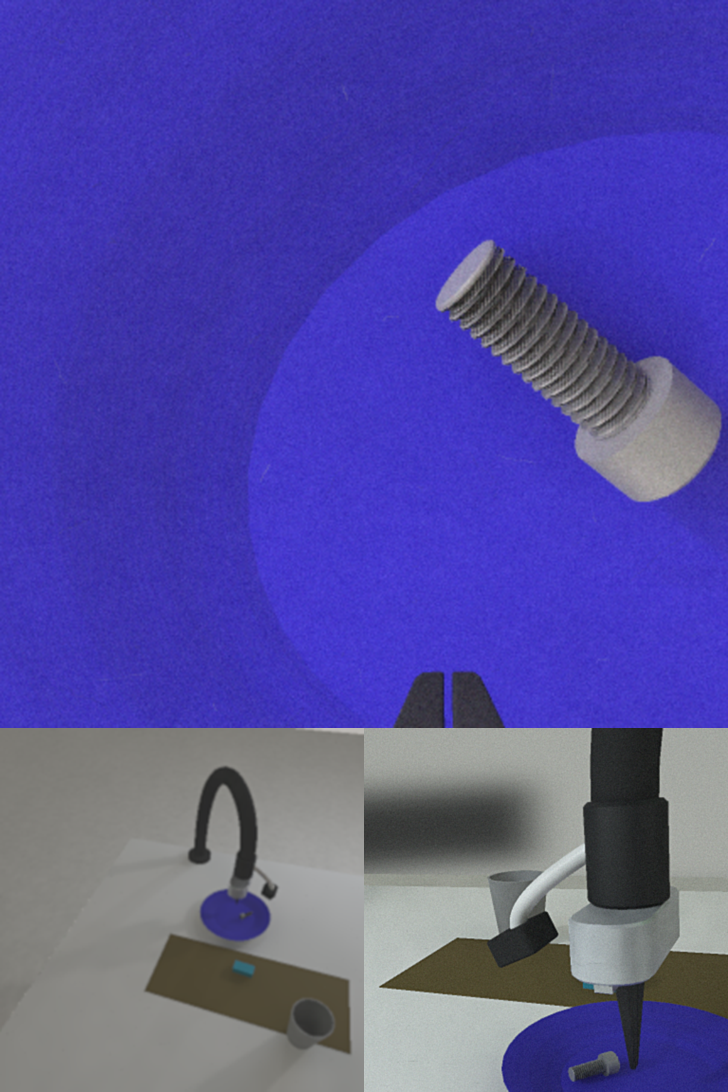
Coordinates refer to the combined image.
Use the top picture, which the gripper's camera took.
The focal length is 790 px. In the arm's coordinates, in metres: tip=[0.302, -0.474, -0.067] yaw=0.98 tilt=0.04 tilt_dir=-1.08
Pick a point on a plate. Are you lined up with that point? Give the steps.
Plate: pixel (387, 492)
Spot straight below the gripper: (449, 558)
Error right in the picture ≈ -0.010 m
Error up in the picture ≈ 0.014 m
Picture right, in the arm's axes = (cos(yaw), sin(yaw)) = (cos(0.98), sin(0.98)) = (0.557, 0.830)
Picture up, in the arm's axes = (-sin(yaw), cos(yaw)) = (-0.830, 0.557)
Move = error right · picture right + error up · picture up = -0.010 · (0.557, 0.830) + 0.014 · (-0.830, 0.557) = (-0.017, -0.001) m
Goal = tip + move = (0.302, -0.474) + (-0.017, -0.001) = (0.285, -0.475) m
Distance to move = √((-0.017)² + (-0.001)²) = 0.017 m
Lined up (within 0.02 m)? 0.017 < 0.02, so yes
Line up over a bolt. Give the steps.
Bolt: pixel (586, 378)
Spot straight below the gripper: (449, 558)
Error right in the picture ≈ 0.019 m
Error up in the picture ≈ 0.040 m
Picture right, in the arm's axes = (cos(yaw), sin(yaw)) = (cos(0.98), sin(0.98)) = (0.557, 0.830)
Picture up, in the arm's axes = (-sin(yaw), cos(yaw)) = (-0.830, 0.557)
Move = error right · picture right + error up · picture up = 0.019 · (0.557, 0.830) + 0.040 · (-0.830, 0.557) = (-0.023, 0.038) m
Goal = tip + move = (0.302, -0.474) + (-0.023, 0.038) = (0.279, -0.436) m
Distance to move = √((-0.023)² + 0.038²) = 0.044 m
Lined up before moving (within 0.02 m)? 0.044 ≥ 0.02, so no
